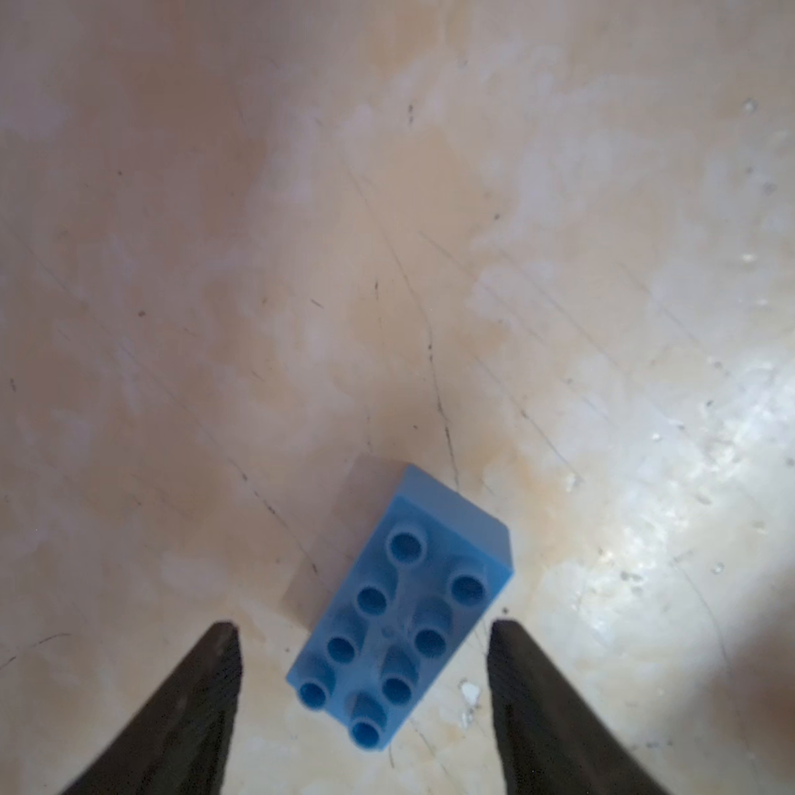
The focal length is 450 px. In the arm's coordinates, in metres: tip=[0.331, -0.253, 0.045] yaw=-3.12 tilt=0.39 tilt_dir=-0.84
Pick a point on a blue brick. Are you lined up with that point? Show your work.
Blue brick: pixel (399, 605)
Going straight down, the gripper lands at: (376, 604)
Offset right in the picture ≈ 0.005 m
Offset up in the picture ≈ -0.001 m
Picture right, in the arm's axes = (cos(yaw), sin(yaw)) = (cos(-3.12), sin(-3.12)) = (-1.000, -0.022)
Picture up, in the arm's axes = (-sin(yaw), cos(yaw)) = (0.022, -1.000)
Move = offset right · picture right + offset up · picture up = 0.005 · (-1.000, -0.022) + (-0.001) · (0.022, -1.000) = (-0.005, 0.001) m
Target = tip + move = (0.331, -0.253) + (-0.005, 0.001) = (0.326, -0.252) m
Length of the move = √((-0.005)² + 0.001²) = 0.005 m
Lined up (within 0.02 m)? 0.005 < 0.02, so yes
